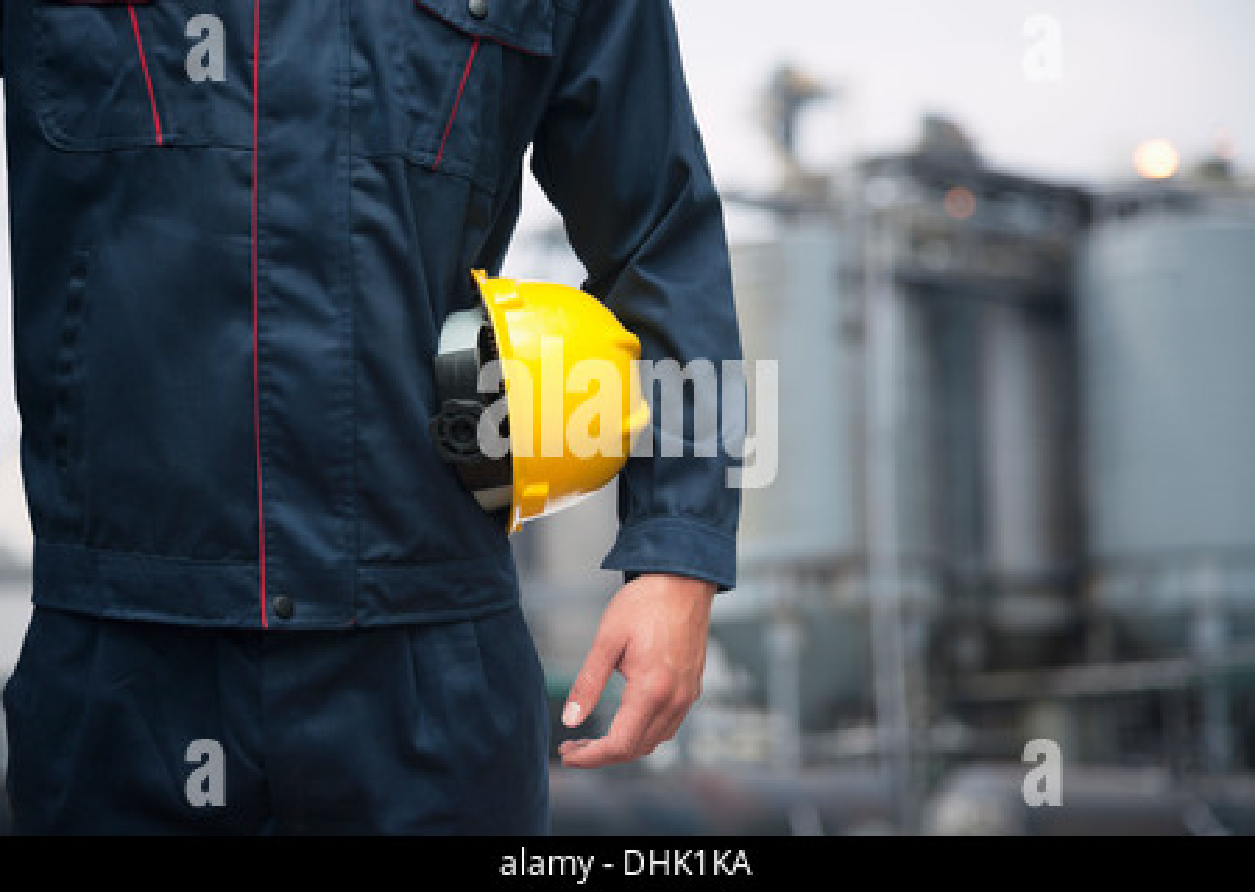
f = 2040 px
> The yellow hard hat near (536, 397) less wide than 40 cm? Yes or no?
yes
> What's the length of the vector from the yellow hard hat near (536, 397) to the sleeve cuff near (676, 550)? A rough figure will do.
It comes to 20 cm.
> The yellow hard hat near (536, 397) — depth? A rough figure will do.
The camera is 192 cm from the yellow hard hat near (536, 397).
